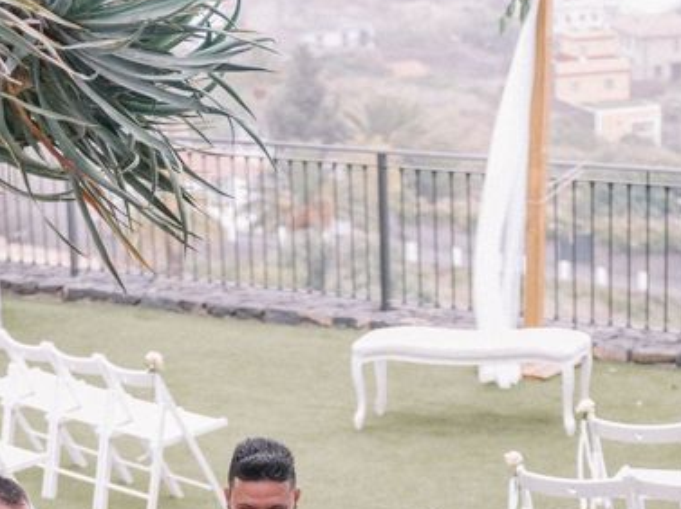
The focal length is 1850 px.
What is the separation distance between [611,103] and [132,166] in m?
24.3

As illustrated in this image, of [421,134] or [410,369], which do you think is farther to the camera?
[421,134]

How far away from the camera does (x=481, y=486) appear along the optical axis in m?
9.87

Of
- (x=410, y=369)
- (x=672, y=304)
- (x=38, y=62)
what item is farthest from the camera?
(x=672, y=304)

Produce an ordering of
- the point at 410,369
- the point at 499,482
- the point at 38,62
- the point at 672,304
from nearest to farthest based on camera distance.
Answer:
the point at 38,62 < the point at 499,482 < the point at 410,369 < the point at 672,304

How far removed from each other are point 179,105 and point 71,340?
8.11 m

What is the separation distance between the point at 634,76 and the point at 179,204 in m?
24.7

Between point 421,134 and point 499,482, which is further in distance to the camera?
point 421,134

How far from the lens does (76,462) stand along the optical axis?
10.3m

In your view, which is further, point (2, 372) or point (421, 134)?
point (421, 134)

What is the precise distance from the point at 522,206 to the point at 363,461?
2.17 m

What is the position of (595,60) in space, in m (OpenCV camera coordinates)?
(4.04, -3.08, 29.76)

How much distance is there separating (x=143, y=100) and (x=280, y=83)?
28.2 m

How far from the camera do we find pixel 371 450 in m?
10.6

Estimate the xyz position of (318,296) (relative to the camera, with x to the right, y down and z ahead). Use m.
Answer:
(-0.16, 0.32, 13.94)

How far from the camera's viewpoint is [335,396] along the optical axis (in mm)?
11737

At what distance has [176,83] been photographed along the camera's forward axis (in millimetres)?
5223

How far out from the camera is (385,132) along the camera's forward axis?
31.8m

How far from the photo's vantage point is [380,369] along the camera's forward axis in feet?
36.7

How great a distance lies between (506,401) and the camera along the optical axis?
452 inches

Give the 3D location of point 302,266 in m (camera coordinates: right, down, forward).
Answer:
(-0.63, 0.20, 30.86)

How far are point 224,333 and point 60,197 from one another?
7.82 meters

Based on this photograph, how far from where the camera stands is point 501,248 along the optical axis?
11879 millimetres
